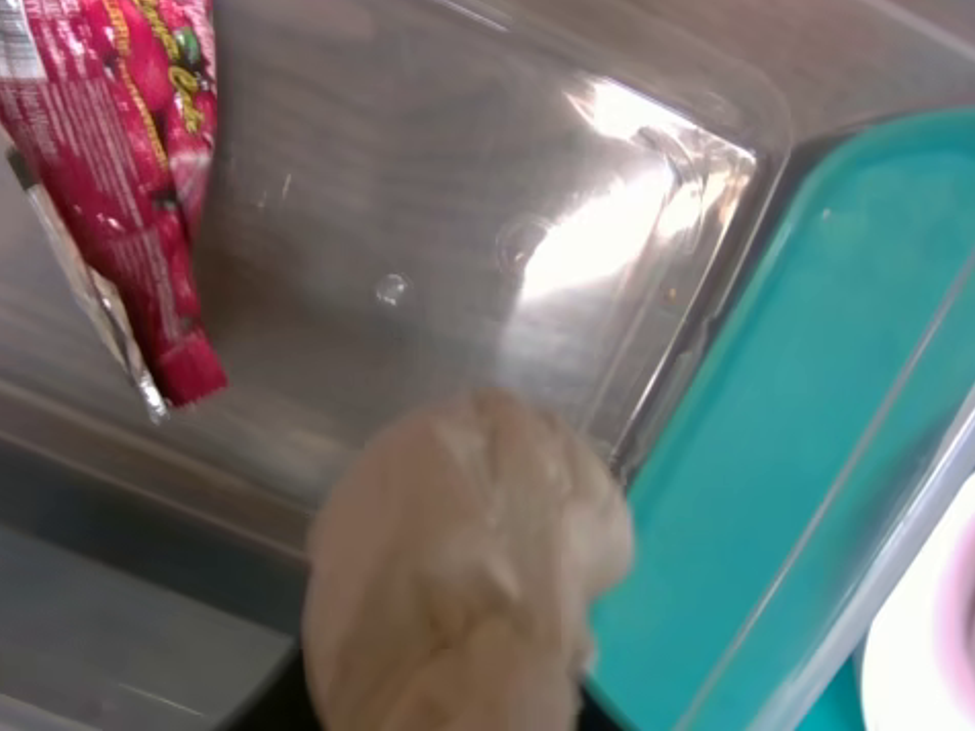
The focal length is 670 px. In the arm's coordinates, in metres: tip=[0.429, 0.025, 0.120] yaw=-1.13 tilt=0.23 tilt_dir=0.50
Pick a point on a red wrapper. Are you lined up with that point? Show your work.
Red wrapper: at (91, 64)
Spot straight below the gripper: (434, 385)
Error right in the image ~ -0.088 m
Error up in the image ~ 0.089 m
Image right, in the arm's axes = (cos(yaw), sin(yaw)) = (cos(-1.13), sin(-1.13)) = (0.427, -0.904)
Image up, in the arm's axes = (-sin(yaw), cos(yaw)) = (0.904, 0.427)
Move = error right * image right + error up * image up = -0.088 * (0.427, -0.904) + 0.089 * (0.904, 0.427) = (0.043, 0.118) m
New position = tip + move = (0.429, 0.025) + (0.043, 0.118) = (0.472, 0.143) m
Distance to move = sqrt(0.043**2 + 0.118**2) = 0.126 m
Lined up (within 0.02 m)? 0.126 >= 0.02, so no
